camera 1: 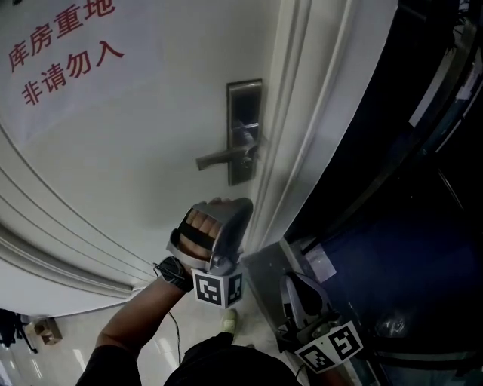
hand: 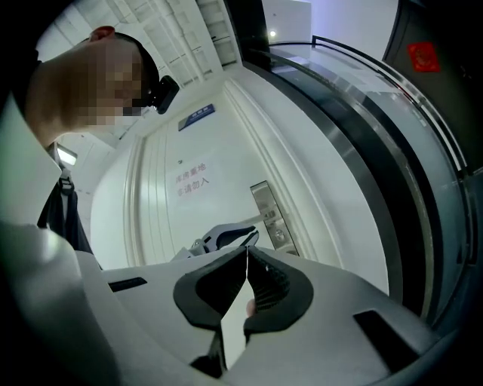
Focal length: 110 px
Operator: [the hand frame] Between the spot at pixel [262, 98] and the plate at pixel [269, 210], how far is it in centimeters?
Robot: approx 62.2 centimetres
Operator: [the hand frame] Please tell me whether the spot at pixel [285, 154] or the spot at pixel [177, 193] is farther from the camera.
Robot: The spot at pixel [177, 193] is the farther one.
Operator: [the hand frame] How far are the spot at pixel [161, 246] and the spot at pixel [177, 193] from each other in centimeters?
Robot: Looks like 27.5 centimetres.
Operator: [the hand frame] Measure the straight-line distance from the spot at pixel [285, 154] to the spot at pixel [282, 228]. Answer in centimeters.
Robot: Looks like 25.9 centimetres.
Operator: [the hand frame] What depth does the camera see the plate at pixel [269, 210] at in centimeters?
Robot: The camera is 38.9 centimetres from the plate at pixel [269, 210].
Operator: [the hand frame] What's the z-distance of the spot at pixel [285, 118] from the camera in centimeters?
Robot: Somewhere near 46.4 centimetres.
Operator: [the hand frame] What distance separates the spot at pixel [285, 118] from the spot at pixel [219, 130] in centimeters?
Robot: Around 34.6 centimetres, point to point.
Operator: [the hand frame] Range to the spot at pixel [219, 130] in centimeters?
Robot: Its depth is about 56.8 centimetres.
